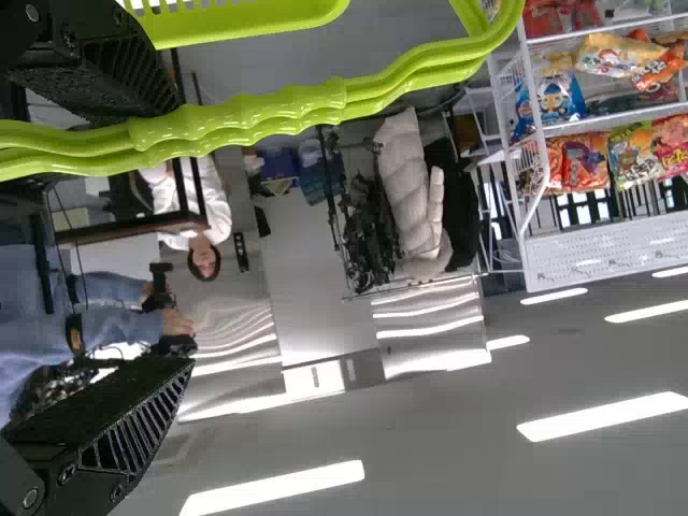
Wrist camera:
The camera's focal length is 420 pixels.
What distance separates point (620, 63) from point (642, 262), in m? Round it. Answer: Approximately 0.71 m.
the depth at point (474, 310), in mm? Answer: It's about 3910 mm away.
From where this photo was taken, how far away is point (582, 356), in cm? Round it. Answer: 445 cm.
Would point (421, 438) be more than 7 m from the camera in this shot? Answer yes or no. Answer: no
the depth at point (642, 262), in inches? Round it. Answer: Looks like 61 in.
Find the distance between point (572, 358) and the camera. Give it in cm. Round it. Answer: Roughly 447 cm from the viewpoint.
